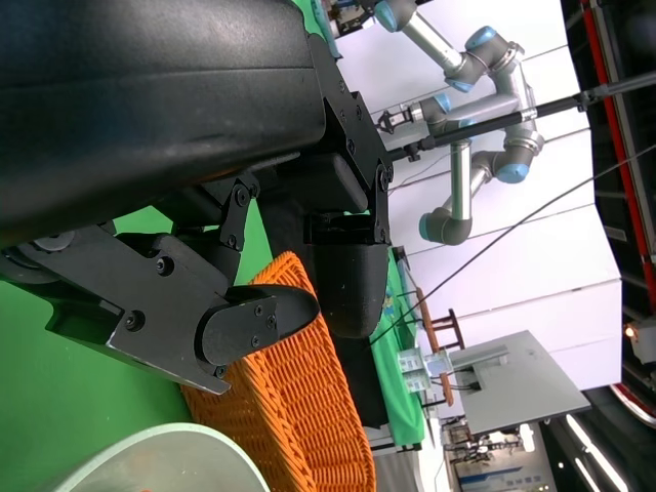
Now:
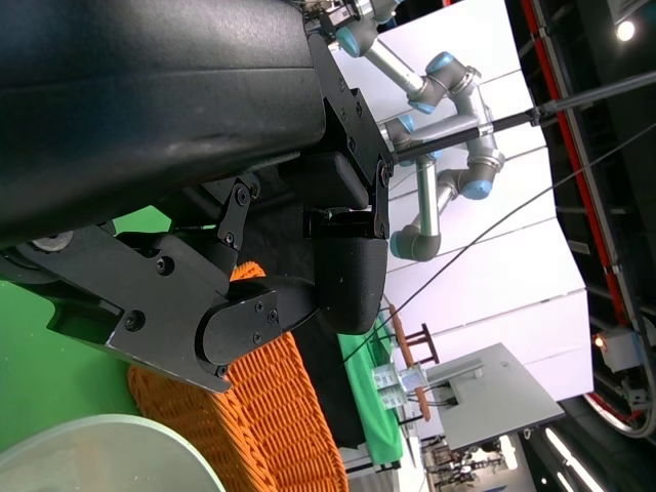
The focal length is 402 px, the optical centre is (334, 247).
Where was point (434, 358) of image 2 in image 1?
[459, 343]
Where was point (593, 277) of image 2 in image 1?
[629, 266]
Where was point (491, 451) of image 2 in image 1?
[509, 434]
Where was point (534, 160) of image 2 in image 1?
[576, 143]
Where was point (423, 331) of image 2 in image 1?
[450, 316]
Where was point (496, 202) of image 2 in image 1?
[534, 186]
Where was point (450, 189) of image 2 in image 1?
[484, 171]
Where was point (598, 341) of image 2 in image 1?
[628, 331]
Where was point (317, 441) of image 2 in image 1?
[346, 426]
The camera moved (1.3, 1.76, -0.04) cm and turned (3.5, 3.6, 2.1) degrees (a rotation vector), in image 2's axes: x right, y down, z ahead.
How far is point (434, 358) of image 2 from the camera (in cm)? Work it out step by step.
Match in image 1: (459, 343)
Lens distortion: small
Without the rotation = (459, 343) rotated by (-3.5, -3.6, -2.1) degrees = (437, 363)
Parallax in y = 363 − 358 = 5 px, too small to triangulate
Depth ≈ 121.0 cm
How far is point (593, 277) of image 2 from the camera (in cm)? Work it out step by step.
Match in image 1: (629, 266)
Lens distortion: small
Without the rotation = (629, 266) rotated by (-3.5, -3.6, -2.1) degrees = (594, 279)
Parallax in y = 279 − 277 = 2 px, too small to triangulate
Depth ≈ 470.7 cm
